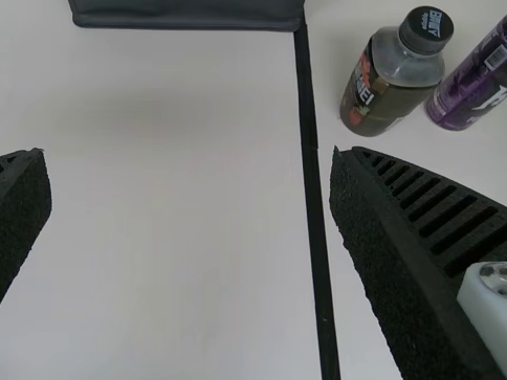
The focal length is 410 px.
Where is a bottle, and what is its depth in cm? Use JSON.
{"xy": [399, 70], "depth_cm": 37.1}
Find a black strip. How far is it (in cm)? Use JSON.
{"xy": [304, 70], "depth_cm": 52.2}
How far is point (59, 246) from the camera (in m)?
0.422
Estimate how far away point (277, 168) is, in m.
0.464
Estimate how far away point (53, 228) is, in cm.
43.0
